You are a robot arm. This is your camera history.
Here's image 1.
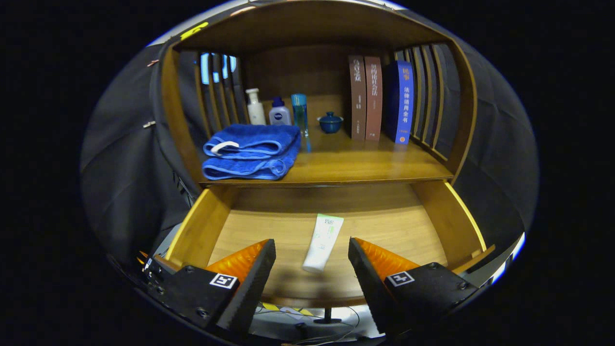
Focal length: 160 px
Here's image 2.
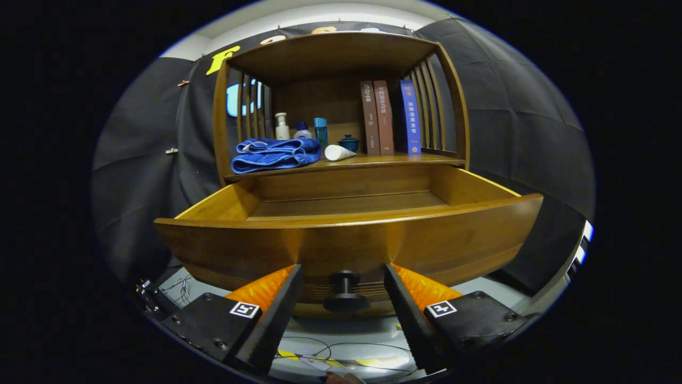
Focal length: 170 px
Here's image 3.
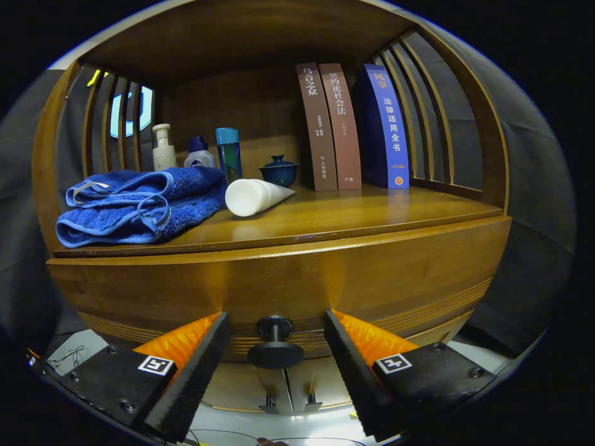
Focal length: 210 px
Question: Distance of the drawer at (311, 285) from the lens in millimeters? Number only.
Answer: 126

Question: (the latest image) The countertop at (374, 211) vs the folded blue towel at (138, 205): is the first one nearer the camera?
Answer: nope

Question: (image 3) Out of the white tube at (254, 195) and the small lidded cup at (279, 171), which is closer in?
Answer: white tube

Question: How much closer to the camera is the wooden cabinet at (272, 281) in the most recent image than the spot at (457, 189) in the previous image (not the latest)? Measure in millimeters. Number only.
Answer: 190

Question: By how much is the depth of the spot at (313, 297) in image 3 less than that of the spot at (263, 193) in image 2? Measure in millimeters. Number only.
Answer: 339

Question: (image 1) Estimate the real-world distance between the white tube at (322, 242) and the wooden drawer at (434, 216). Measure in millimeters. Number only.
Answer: 255

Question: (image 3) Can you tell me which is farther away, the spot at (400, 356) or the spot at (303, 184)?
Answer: spot at (303, 184)

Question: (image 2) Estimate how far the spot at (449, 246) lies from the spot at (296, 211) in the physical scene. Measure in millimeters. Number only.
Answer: 351

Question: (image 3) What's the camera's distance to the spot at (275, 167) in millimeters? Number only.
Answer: 340

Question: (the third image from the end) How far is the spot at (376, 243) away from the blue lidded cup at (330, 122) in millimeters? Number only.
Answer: 355

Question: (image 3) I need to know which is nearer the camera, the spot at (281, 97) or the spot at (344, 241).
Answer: spot at (344, 241)

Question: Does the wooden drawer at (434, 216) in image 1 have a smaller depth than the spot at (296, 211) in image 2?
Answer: yep

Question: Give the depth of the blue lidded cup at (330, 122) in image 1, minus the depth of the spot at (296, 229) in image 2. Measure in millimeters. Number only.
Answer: 286

